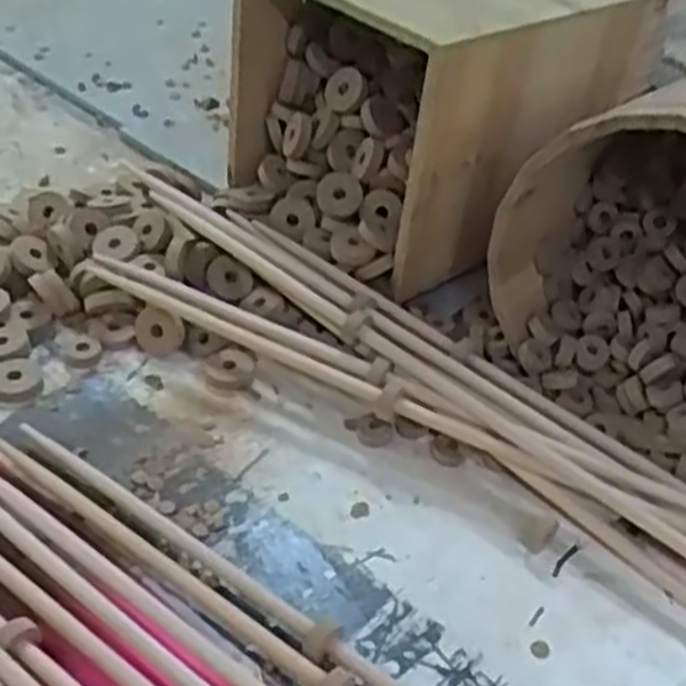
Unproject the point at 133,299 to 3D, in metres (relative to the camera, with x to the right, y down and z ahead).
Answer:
(-0.150, -0.031, 0.684)

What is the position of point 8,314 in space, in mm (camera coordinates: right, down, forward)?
(-240, -20, 690)

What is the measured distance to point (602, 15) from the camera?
69.5 centimetres

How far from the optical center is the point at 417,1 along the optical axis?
2.190 ft

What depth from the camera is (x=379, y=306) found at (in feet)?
2.10

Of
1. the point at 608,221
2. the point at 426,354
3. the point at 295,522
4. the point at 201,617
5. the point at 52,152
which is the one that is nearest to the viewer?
the point at 201,617

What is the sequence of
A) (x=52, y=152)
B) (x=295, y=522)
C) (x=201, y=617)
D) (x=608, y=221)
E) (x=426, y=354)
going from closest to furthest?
(x=201, y=617)
(x=295, y=522)
(x=426, y=354)
(x=608, y=221)
(x=52, y=152)

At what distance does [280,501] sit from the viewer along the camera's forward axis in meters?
0.58

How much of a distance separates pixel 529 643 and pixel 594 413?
0.623 feet

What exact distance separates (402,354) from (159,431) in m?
0.17

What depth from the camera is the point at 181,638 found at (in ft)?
1.61

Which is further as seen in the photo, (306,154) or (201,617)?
(306,154)

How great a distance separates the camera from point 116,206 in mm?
758

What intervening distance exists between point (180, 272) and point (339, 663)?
0.33 meters

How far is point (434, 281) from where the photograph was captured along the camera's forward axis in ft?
2.36

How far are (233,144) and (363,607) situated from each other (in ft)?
1.34

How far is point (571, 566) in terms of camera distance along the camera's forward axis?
1.810 feet

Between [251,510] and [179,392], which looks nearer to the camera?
[251,510]

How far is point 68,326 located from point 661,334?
43.0cm

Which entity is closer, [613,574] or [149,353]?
[613,574]

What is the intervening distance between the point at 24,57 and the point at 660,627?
0.89 m

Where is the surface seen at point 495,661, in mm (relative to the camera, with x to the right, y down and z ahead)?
(85, 178, 499)

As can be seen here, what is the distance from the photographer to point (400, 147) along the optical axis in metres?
0.69
